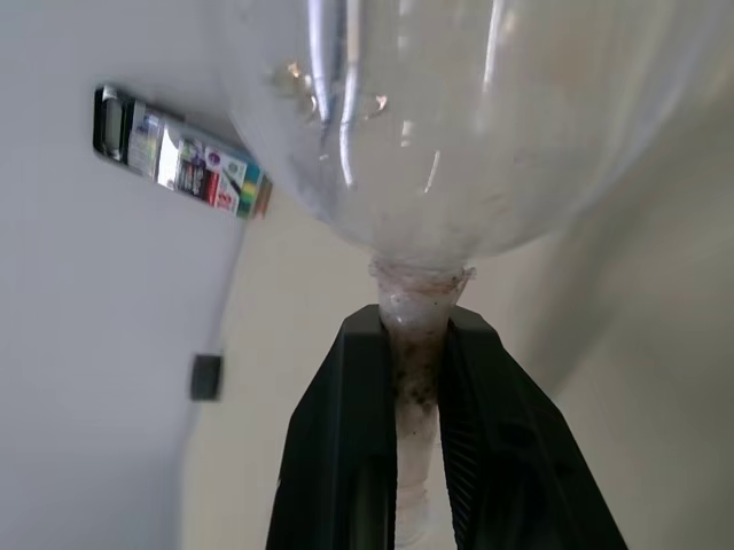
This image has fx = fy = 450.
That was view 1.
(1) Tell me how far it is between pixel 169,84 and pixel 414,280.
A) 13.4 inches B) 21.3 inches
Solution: B) 21.3 inches
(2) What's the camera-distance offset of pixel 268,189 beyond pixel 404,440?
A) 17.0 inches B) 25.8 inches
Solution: A) 17.0 inches
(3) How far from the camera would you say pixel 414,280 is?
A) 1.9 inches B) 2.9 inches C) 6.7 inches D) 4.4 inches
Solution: B) 2.9 inches
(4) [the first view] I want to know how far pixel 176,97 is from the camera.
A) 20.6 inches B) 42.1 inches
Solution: A) 20.6 inches
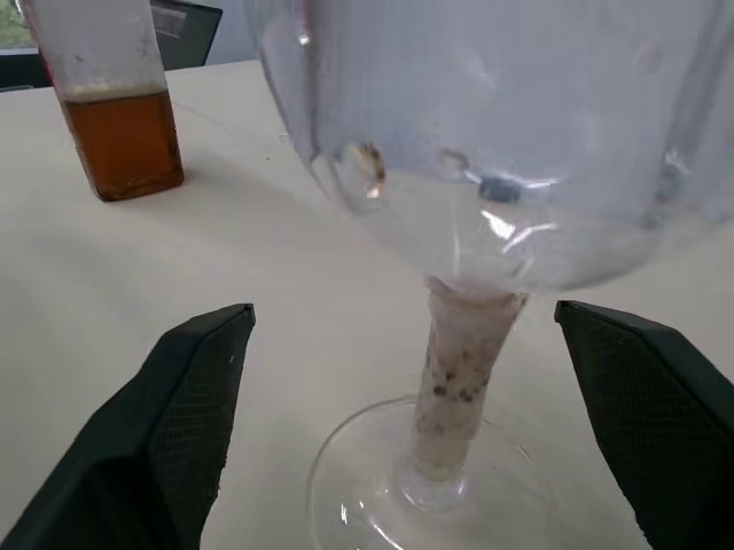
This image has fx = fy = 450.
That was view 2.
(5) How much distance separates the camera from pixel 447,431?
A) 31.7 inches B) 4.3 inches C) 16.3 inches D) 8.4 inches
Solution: B) 4.3 inches
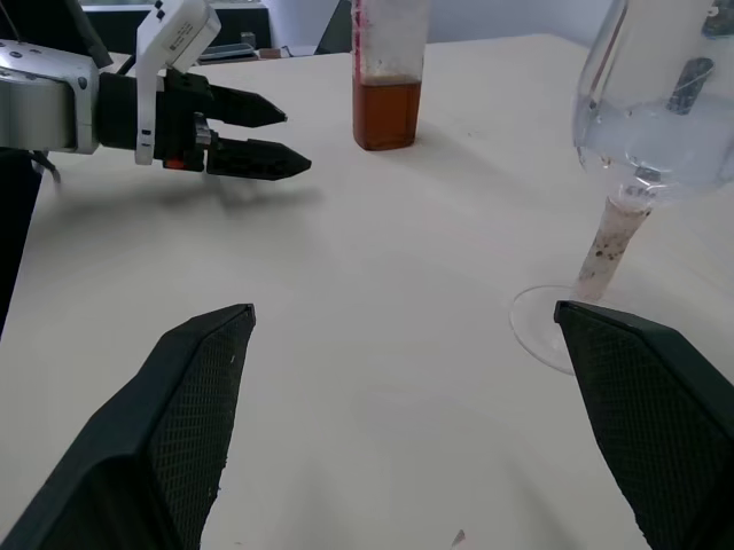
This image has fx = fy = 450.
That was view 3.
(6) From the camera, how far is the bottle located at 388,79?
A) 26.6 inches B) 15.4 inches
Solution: B) 15.4 inches
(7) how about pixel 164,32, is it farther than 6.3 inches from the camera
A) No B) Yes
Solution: B) Yes
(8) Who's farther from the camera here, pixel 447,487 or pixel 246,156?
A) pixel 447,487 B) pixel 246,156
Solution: B) pixel 246,156
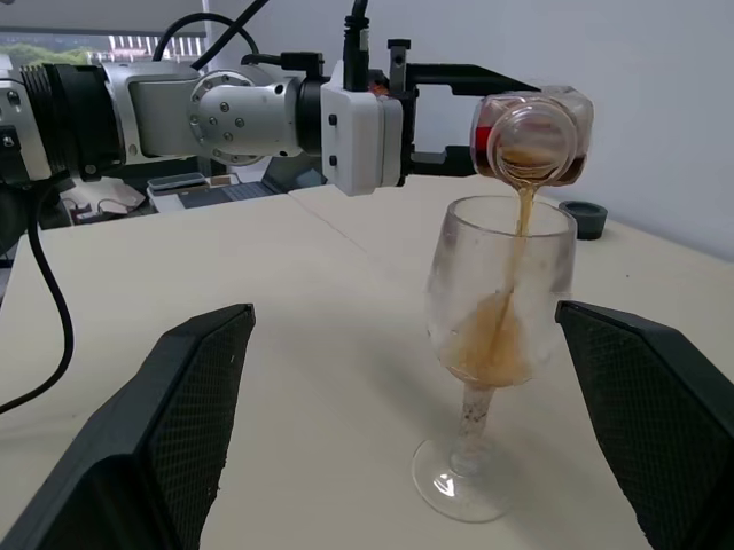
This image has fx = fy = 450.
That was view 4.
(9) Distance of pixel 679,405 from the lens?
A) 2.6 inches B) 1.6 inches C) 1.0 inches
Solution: A) 2.6 inches
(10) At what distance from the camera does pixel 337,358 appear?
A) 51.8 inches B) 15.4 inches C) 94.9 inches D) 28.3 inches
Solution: B) 15.4 inches
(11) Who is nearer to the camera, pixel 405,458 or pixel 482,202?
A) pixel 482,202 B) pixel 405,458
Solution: A) pixel 482,202
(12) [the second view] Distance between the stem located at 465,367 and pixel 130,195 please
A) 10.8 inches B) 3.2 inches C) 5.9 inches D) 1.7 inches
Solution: A) 10.8 inches
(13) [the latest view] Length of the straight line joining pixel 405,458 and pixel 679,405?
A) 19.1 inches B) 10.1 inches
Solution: B) 10.1 inches
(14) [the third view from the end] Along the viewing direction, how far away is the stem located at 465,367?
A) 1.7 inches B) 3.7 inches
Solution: B) 3.7 inches
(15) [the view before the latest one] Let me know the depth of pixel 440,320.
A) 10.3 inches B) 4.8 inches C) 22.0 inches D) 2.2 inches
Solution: A) 10.3 inches
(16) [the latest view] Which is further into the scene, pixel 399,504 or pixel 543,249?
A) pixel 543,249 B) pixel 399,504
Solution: B) pixel 399,504
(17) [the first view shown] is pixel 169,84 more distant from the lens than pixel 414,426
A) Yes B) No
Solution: A) Yes
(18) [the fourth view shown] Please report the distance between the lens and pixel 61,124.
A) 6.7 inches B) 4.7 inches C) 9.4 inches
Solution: C) 9.4 inches
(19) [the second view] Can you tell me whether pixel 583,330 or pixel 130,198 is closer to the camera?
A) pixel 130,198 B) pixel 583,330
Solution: B) pixel 583,330
